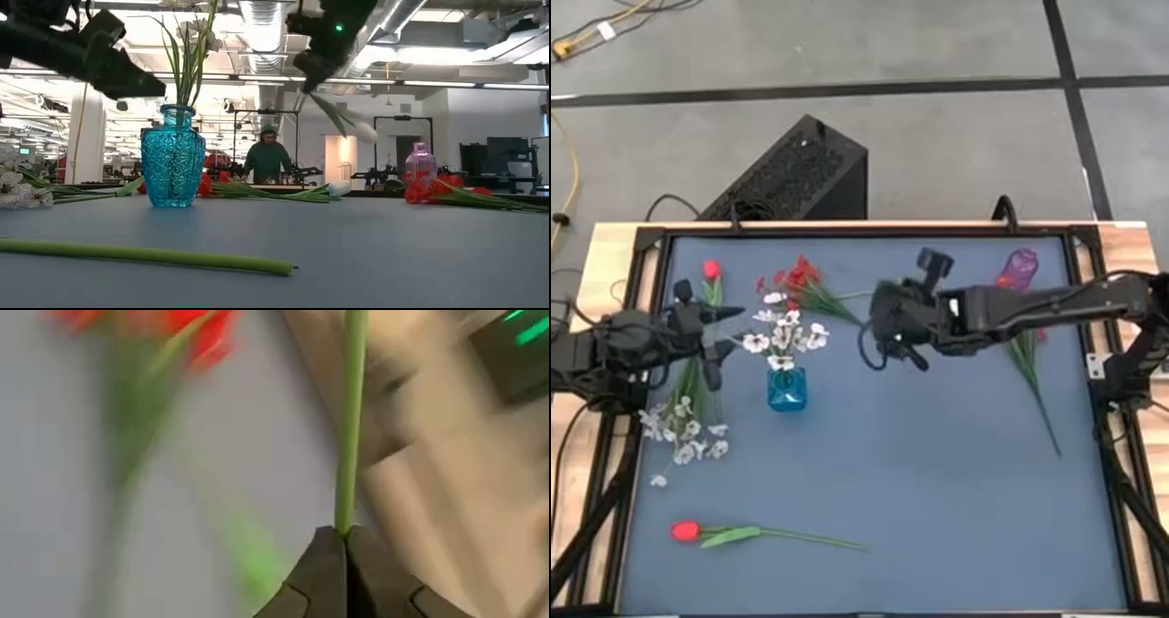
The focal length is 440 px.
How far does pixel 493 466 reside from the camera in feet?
7.11

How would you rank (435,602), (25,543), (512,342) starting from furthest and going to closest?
1. (512,342)
2. (25,543)
3. (435,602)

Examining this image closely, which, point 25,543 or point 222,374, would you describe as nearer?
point 25,543

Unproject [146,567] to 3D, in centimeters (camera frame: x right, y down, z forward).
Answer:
(-8.0, 6.5, 27.7)

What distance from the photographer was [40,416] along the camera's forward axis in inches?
10.82

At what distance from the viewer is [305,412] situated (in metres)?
0.41

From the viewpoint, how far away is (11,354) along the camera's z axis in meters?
0.28

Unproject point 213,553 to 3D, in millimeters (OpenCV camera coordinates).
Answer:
(-42, 63, 304)

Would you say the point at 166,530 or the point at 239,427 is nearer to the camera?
the point at 166,530

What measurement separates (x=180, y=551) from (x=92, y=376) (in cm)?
13.2

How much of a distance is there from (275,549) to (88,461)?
14.5 centimetres

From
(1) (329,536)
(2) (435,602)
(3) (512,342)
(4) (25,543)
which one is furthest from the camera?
(3) (512,342)

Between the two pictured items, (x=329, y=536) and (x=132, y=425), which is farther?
(x=132, y=425)

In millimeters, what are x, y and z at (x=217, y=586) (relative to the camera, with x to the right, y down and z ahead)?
(-39, 83, 297)

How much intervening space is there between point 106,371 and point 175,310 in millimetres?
77

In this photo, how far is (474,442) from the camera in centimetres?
215.0

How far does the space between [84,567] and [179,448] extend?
10.3 cm

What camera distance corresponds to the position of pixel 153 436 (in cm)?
30.7

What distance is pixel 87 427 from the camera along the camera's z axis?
0.29m

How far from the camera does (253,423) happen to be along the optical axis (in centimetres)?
36.6

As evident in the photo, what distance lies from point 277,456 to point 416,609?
30.7cm

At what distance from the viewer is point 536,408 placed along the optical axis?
7.968 feet

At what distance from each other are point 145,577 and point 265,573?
3.44 inches
